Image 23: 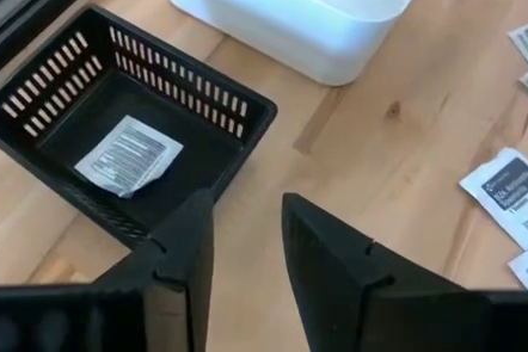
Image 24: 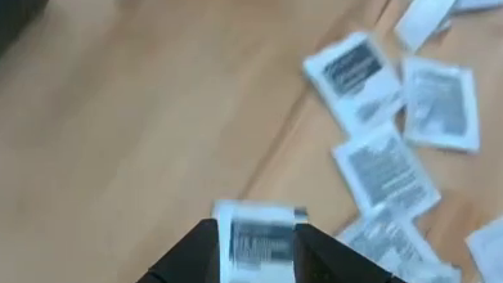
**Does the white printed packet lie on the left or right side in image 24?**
right

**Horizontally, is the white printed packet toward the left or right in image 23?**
right

